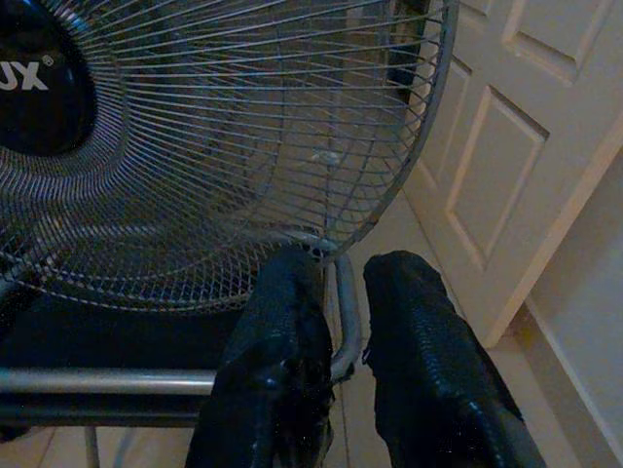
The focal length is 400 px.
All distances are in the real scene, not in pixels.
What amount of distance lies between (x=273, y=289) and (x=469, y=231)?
3.031 feet

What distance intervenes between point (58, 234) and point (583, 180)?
0.682 meters

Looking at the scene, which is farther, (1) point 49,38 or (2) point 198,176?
(2) point 198,176

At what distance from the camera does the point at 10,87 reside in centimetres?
20.2

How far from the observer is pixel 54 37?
0.192 meters

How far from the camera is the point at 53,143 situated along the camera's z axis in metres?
0.224

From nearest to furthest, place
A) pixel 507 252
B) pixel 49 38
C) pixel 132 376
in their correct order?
pixel 49 38 < pixel 132 376 < pixel 507 252

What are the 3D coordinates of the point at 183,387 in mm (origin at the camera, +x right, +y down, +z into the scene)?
(-118, 145, 361)

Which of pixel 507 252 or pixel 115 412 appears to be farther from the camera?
pixel 507 252

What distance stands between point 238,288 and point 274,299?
25.8 centimetres

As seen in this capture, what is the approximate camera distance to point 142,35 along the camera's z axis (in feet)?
0.651

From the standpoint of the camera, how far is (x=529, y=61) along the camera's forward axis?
707 mm

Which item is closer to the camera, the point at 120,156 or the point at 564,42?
the point at 120,156

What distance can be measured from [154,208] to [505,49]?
777 millimetres

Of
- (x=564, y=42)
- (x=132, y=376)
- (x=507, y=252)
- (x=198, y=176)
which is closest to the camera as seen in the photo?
(x=198, y=176)

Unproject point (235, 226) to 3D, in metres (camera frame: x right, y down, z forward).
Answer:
(-0.055, -0.002, 0.281)

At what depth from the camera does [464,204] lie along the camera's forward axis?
36.72 inches

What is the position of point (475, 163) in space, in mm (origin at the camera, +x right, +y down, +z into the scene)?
(366, -149, 888)

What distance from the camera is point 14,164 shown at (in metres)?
0.241

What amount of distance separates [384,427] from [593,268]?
799 mm

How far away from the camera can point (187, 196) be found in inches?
10.16

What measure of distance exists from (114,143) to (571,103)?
66.1 cm

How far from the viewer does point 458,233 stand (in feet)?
3.171
